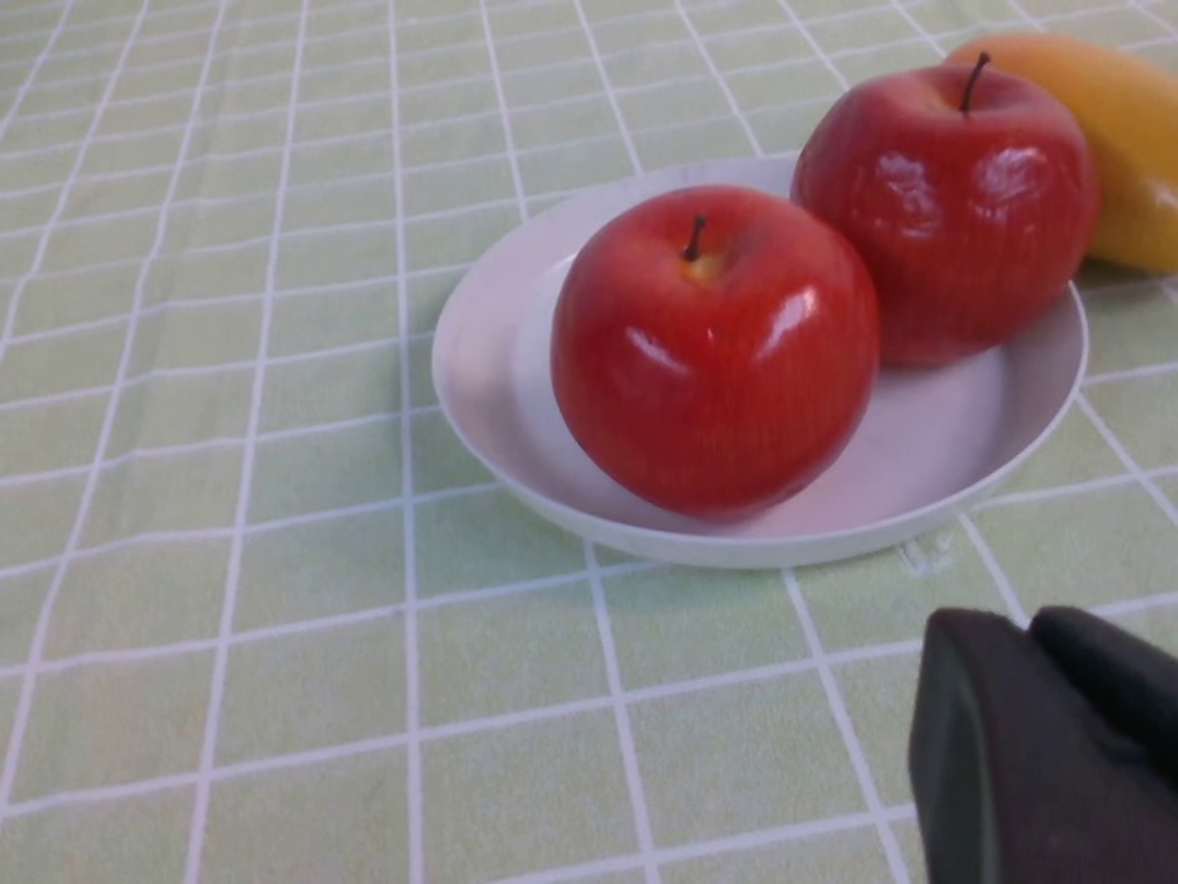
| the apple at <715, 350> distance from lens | 0.243 metres |
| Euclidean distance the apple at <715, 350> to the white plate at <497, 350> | 0.126 metres |
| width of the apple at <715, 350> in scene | 0.078 metres |
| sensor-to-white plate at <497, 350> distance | 0.356 metres |
